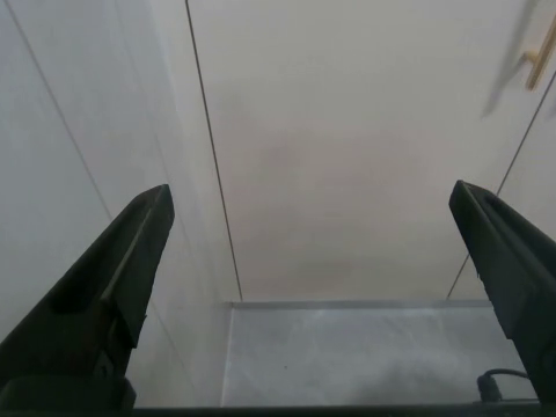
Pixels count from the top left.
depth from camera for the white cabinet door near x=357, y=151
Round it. 49 cm
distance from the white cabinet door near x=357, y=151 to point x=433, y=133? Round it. 10 cm
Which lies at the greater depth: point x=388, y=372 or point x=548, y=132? point x=388, y=372
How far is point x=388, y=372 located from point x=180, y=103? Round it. 65 cm
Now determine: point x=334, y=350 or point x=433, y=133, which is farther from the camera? point x=334, y=350
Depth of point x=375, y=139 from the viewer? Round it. 47 cm
